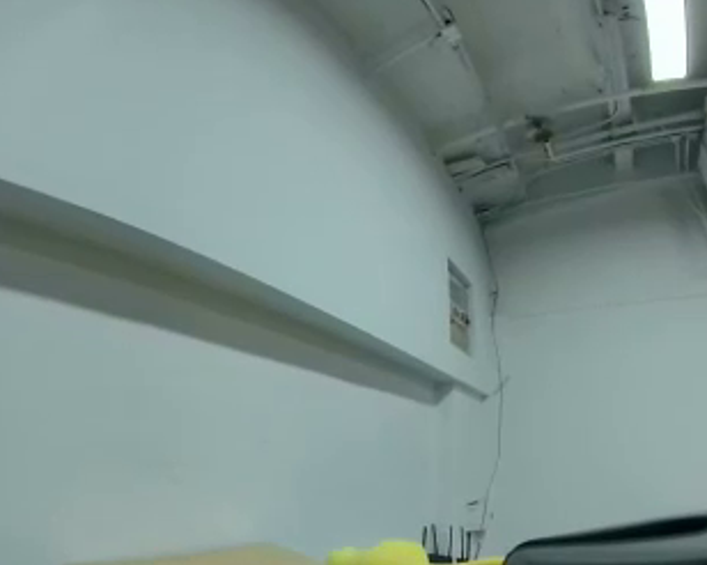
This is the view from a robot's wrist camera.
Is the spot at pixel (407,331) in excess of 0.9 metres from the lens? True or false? True.
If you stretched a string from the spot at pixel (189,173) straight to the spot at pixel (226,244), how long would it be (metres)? Roughly 0.200 metres.
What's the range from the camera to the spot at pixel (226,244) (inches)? About 34.0 inches from the camera.
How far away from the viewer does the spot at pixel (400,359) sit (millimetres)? Roughly 1625 millimetres.
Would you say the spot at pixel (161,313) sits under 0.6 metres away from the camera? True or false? False.
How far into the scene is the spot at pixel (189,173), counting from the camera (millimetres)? Estimated at 832 millimetres.
